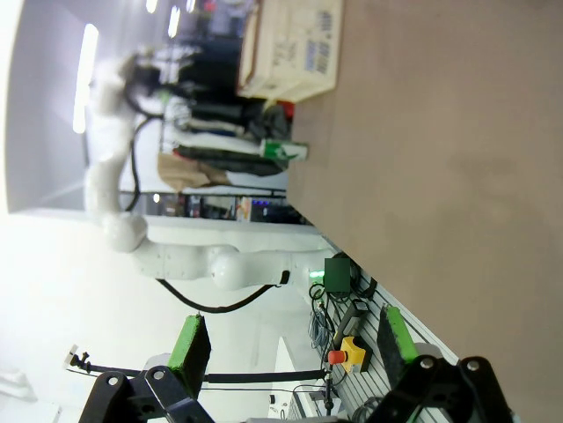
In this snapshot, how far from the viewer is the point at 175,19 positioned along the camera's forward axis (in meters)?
2.15

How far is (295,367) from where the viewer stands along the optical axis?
41.47 inches

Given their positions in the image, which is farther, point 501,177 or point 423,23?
point 423,23

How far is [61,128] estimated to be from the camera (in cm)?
185.6

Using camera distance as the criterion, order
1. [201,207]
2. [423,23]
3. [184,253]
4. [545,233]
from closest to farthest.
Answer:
[545,233] → [423,23] → [184,253] → [201,207]

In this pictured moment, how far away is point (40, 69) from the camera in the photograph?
1559mm

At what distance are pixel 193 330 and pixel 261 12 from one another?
72.0cm

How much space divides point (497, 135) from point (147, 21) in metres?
2.36

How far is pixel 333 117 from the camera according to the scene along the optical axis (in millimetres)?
739

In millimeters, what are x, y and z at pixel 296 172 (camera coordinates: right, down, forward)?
(47, -153, 1043)

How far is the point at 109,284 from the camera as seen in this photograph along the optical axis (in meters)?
1.68

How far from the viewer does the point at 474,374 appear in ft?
0.28

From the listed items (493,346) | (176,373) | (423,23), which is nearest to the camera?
(176,373)

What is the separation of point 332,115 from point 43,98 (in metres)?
2.01

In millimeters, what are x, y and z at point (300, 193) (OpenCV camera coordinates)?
(57, -79, 982)

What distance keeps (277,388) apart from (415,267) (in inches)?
40.23

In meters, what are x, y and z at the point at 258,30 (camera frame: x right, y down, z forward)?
(-0.053, -0.429, 0.654)

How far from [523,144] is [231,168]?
1550mm

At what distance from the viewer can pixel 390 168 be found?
0.50m

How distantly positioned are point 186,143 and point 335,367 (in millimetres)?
1319

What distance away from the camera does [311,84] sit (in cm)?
73.6

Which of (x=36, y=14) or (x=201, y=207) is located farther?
(x=201, y=207)
